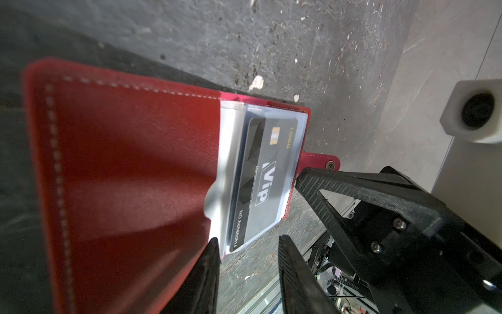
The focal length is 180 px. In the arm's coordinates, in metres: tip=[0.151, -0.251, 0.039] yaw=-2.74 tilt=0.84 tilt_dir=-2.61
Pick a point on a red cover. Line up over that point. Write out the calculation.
Red cover: at (124, 133)
Where the gripper would land: (222, 228)
Offset right in the image ≈ -0.038 m
Offset up in the image ≈ 0.065 m
Image right, in the arm's axes = (cos(yaw), sin(yaw)) = (cos(-2.74), sin(-2.74)) = (-0.920, -0.391)
Image up, in the arm's axes = (-sin(yaw), cos(yaw)) = (0.391, -0.920)
Move = offset right * image right + offset up * image up = -0.038 * (-0.920, -0.391) + 0.065 * (0.391, -0.920) = (0.060, -0.045) m
Goal = tip + move = (0.151, -0.251) + (0.060, -0.045) = (0.211, -0.296) m
Distance to move = sqrt(0.060^2 + (-0.045)^2) = 0.075 m
Already lined up (within 0.02 m)? 0.075 >= 0.02, so no
